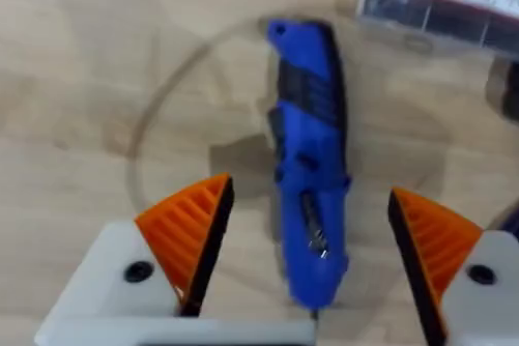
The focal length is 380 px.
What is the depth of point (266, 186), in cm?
29.3
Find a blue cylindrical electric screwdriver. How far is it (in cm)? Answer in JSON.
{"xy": [308, 153], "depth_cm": 25.2}
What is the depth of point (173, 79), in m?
0.265
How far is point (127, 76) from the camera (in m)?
0.261
